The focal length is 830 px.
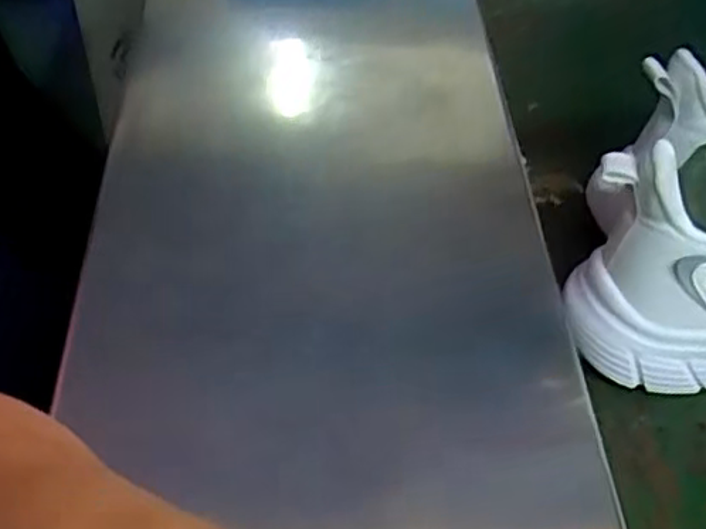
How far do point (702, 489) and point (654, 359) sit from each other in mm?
65

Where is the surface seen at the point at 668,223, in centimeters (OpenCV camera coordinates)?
(13.7, -1.6, 36.7)

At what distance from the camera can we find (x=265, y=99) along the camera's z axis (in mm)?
1718

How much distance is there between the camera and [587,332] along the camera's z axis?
0.41 metres

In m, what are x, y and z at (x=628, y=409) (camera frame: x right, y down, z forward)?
(0.134, 0.072, 0.399)

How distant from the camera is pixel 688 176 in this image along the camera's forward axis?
0.37m

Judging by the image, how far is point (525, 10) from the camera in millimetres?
744

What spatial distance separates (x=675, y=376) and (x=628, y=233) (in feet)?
0.25

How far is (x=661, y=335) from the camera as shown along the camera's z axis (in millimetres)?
390

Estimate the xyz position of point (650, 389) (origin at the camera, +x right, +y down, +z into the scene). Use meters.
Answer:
(0.147, 0.063, 0.405)

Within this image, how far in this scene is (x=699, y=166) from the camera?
36.5cm

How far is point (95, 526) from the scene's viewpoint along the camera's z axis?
0.21 meters

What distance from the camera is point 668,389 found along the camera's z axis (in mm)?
406

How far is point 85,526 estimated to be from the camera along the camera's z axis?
21.5cm
